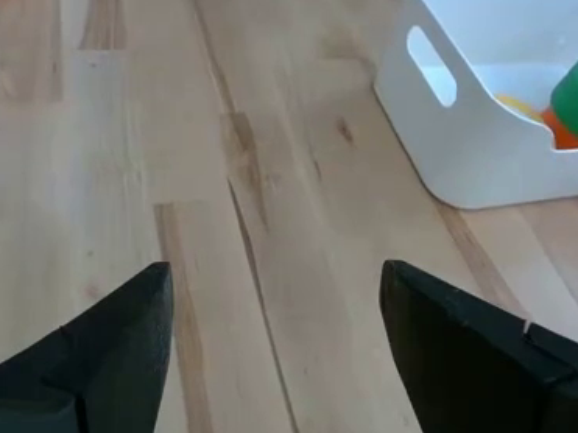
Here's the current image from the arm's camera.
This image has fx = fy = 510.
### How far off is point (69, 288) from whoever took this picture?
~232 millimetres.

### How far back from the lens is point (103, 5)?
~353 millimetres.

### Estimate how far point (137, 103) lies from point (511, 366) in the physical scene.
~283 millimetres.

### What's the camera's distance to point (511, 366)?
~68 millimetres.

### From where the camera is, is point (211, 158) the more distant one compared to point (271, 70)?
No.

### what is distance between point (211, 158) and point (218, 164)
~7 millimetres.

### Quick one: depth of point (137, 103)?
~307 millimetres.

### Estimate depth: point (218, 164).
~294 millimetres.

